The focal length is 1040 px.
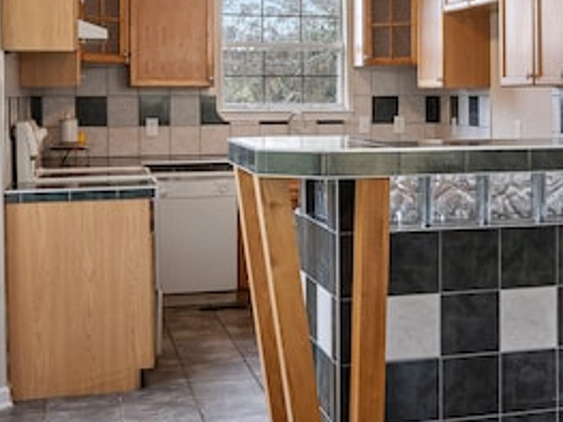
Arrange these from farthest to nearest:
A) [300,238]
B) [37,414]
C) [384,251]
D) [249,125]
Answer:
[249,125]
[37,414]
[300,238]
[384,251]

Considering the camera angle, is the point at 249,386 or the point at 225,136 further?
the point at 225,136

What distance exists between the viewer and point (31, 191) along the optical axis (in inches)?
182

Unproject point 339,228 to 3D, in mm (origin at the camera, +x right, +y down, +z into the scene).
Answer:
(168, 49, 3038)

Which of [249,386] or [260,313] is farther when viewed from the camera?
[249,386]

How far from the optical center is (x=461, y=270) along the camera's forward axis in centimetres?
316

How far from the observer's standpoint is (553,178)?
3169 millimetres

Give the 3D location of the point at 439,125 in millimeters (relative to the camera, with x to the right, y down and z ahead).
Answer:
(1130, -610, 7393)

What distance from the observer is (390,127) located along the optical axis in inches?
291

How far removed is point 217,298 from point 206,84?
4.57 feet

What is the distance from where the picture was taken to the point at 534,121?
5.91 meters

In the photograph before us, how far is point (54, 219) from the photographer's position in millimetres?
4665

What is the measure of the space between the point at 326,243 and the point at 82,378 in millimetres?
1979

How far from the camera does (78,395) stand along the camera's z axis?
4767 mm

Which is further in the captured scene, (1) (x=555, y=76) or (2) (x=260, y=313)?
(1) (x=555, y=76)

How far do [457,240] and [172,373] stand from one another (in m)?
2.30

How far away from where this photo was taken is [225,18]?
7.13m

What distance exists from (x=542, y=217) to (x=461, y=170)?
40cm

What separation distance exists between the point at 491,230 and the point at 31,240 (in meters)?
2.25

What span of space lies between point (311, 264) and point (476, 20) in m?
3.57

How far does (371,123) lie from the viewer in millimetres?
7342

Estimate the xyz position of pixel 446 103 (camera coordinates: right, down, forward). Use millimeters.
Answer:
(1166, -757, 7316)

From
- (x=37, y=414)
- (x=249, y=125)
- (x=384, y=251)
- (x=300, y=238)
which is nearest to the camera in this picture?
(x=384, y=251)
